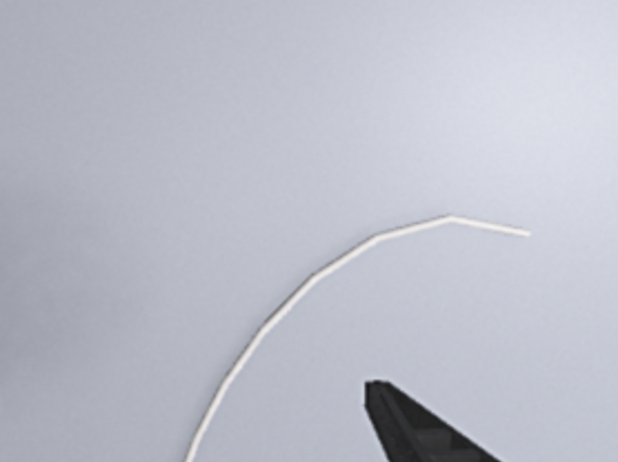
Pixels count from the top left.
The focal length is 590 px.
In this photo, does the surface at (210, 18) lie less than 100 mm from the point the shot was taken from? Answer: No
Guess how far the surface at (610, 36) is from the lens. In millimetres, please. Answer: The depth is 254 mm.
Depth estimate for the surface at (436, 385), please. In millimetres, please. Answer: Looks like 279 mm.
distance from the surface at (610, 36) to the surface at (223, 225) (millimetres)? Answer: I'd say 173 mm.
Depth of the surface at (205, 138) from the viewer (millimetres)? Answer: Somewhere near 244 mm.
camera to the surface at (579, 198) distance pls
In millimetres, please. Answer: Estimated at 267 mm.
